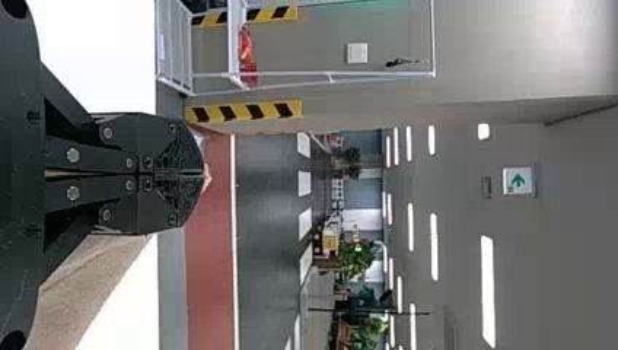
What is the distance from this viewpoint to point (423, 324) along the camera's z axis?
22.434 ft

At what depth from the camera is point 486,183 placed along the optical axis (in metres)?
3.666

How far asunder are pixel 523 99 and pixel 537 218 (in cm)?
139.6

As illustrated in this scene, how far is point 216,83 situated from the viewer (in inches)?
81.24

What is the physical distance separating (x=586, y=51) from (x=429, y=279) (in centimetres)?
558.9

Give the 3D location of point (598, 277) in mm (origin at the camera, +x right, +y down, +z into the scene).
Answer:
(1895, 683, 2052)

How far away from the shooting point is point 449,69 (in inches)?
73.50

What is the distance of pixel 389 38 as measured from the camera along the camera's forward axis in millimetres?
1935

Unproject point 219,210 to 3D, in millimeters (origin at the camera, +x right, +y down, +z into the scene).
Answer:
(-762, 315, 2680)

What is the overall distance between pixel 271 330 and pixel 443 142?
4019mm

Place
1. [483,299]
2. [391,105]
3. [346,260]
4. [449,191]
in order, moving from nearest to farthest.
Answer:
[391,105]
[483,299]
[449,191]
[346,260]

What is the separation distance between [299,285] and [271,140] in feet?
11.202

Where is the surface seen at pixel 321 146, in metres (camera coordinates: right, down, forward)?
(0.415, -0.919, 10.741)

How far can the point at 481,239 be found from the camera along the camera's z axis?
3.810 m

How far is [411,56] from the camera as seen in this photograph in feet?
6.279

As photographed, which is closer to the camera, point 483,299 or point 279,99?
point 279,99

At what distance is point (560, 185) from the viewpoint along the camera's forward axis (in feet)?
7.850

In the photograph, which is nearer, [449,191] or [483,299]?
[483,299]

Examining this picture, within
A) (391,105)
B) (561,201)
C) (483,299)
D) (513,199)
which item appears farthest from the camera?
(483,299)

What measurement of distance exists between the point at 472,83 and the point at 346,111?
75.8 cm

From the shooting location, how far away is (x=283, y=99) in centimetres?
202.0

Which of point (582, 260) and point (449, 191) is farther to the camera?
point (449, 191)

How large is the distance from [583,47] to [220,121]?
2214mm
